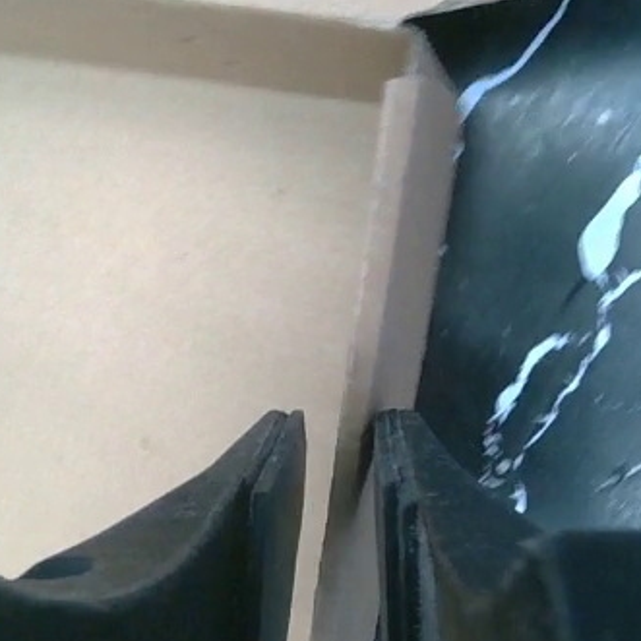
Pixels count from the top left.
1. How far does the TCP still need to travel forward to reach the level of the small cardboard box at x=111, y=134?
The small cardboard box at x=111, y=134: 85 mm.
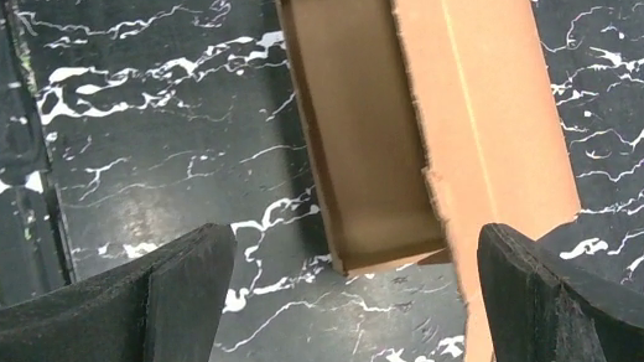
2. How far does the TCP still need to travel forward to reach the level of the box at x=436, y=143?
The box at x=436, y=143: 41 mm.
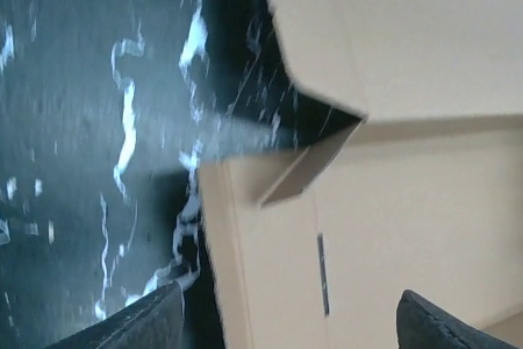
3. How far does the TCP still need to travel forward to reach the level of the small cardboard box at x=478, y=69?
The small cardboard box at x=478, y=69: 207 mm.
